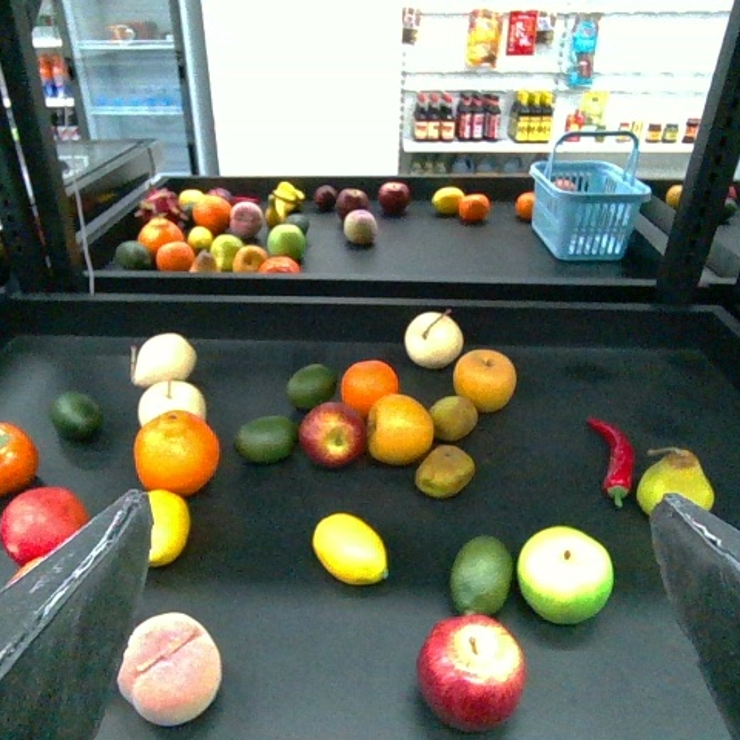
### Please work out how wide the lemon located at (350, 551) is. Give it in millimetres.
63

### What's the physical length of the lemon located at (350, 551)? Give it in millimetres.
88

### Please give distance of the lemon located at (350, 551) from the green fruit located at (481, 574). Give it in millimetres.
126

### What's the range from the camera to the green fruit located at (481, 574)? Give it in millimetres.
571

